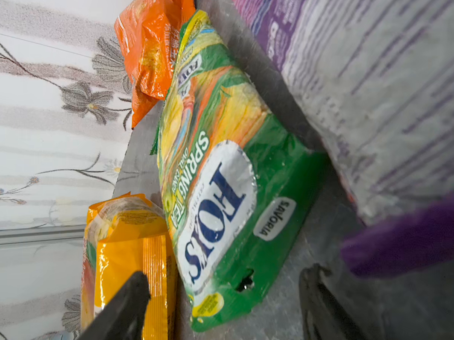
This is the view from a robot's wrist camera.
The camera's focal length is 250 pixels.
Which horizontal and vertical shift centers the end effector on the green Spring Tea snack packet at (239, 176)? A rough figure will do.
Right 9 mm, up 28 mm.
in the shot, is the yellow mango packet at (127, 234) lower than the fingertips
No.
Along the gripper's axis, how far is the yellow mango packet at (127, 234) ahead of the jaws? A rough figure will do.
89 mm.
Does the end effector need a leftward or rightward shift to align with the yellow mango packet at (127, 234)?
Left.
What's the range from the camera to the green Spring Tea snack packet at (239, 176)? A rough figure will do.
107 mm.
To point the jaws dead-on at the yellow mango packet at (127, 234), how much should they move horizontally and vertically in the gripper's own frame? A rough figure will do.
Left 74 mm, down 65 mm.
